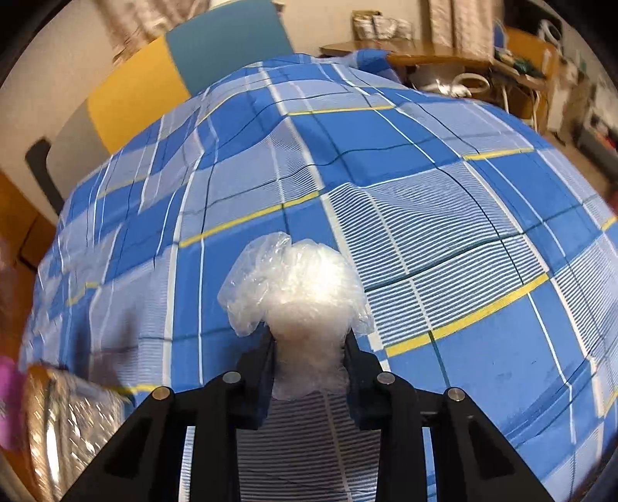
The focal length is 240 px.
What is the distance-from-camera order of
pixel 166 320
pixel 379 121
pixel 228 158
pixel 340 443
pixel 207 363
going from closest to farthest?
pixel 340 443 < pixel 207 363 < pixel 166 320 < pixel 379 121 < pixel 228 158

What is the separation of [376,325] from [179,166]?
449 mm

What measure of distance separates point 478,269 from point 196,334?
0.24 metres

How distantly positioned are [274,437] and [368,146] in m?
0.29

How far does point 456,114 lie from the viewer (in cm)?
25.6

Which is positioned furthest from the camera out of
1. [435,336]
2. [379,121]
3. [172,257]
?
[379,121]

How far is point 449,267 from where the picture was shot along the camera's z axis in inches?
6.12

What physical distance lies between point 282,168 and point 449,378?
0.26m

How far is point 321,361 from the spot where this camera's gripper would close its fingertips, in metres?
0.03

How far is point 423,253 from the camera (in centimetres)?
16.7

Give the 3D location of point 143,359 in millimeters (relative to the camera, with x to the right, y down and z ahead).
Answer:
(-152, 83, 172)

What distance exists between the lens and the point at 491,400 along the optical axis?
0.332 feet

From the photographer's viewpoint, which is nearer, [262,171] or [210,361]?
[210,361]

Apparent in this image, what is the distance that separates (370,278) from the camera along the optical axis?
0.562ft

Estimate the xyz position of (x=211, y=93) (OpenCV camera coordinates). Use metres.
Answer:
(-0.229, -0.423, 0.417)

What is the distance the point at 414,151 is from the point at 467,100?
263mm

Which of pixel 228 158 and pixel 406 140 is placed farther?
pixel 228 158

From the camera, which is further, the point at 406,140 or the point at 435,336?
the point at 406,140

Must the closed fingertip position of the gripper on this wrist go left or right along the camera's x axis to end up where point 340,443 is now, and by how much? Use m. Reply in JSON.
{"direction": "right", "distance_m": 0.020}

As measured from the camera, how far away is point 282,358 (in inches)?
3.95

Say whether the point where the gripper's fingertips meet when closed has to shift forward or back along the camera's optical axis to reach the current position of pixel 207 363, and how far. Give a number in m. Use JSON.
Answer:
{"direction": "forward", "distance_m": 0.038}

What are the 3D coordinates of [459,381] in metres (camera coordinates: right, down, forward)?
(0.097, 0.071, 0.117)

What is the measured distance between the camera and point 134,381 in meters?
0.17

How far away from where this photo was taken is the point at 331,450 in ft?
0.38

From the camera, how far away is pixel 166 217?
11.07 inches

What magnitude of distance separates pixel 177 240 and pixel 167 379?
15.5 centimetres

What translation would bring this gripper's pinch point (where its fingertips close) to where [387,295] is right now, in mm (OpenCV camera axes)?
(56, -19, 32)
